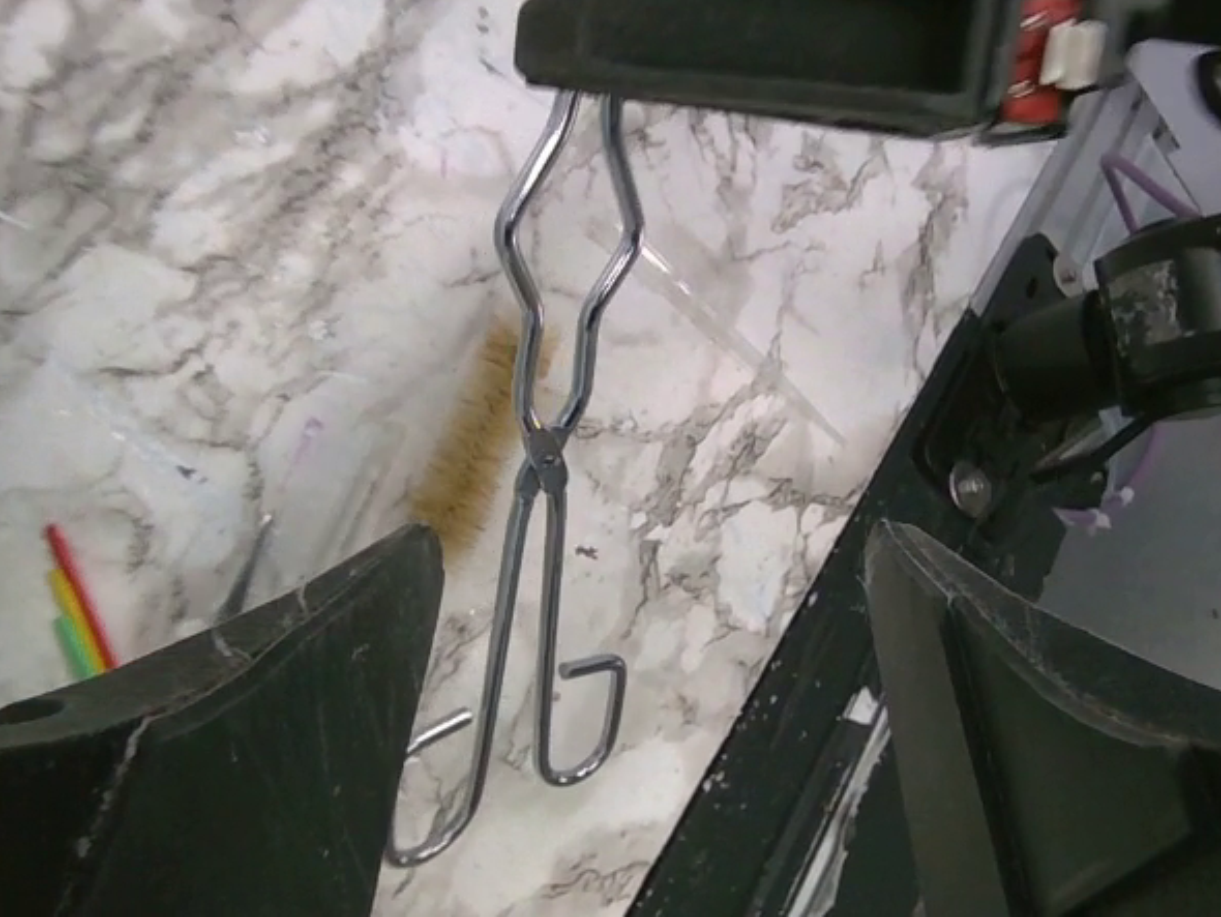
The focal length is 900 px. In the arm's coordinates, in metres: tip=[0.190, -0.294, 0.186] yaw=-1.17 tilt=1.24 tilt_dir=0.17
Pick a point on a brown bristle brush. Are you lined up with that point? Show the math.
Brown bristle brush: pixel (452, 497)
Going straight down, the gripper lands at: (371, 621)
Offset right in the picture: about 0.022 m
Offset up in the picture: about 0.044 m
Picture right, in the arm's axes = (cos(yaw), sin(yaw)) = (cos(-1.17), sin(-1.17)) = (0.390, -0.921)
Picture up, in the arm's axes = (-sin(yaw), cos(yaw)) = (0.921, 0.390)
Move = offset right * picture right + offset up * picture up = 0.022 * (0.390, -0.921) + 0.044 * (0.921, 0.390) = (0.049, -0.003) m
Target = tip + move = (0.190, -0.294) + (0.049, -0.003) = (0.239, -0.297) m
Distance to move = sqrt(0.049^2 + (-0.003)^2) = 0.049 m
Lined up (within 0.02 m)? 0.049 >= 0.02, so no
